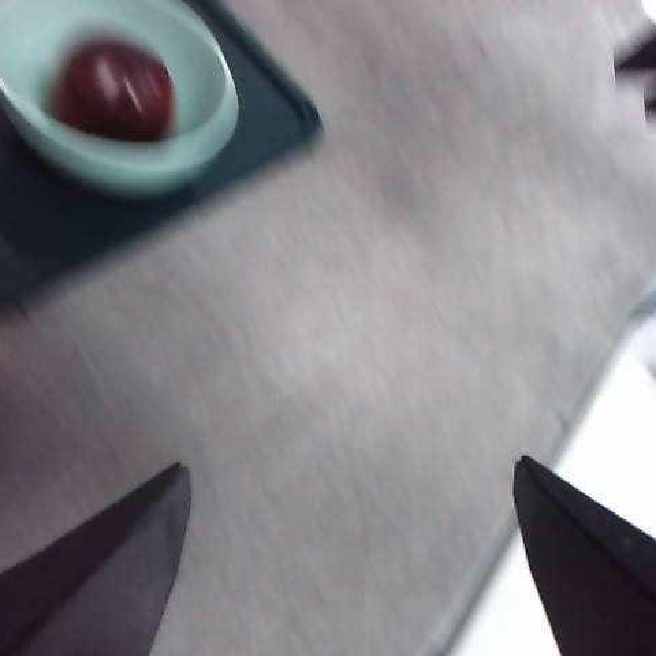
Operator: Approach-axis distance from fingertips to the green bowl at x=26, y=37, please.
Robot: 26.2 cm
Operator: Approach-axis distance from fingertips to the red fruit at x=115, y=92, please.
Robot: 23.4 cm
Operator: The red fruit at x=115, y=92, left or right of the fingertips, and how much?
Robot: left 12.3 cm
Operator: Is the green bowl at x=26, y=37 left or right of the robot hand?
Robot: left
Operator: how far is the green bowl at x=26, y=37 off the gripper line vertically in the hand cam
Robot: up 10.0 cm
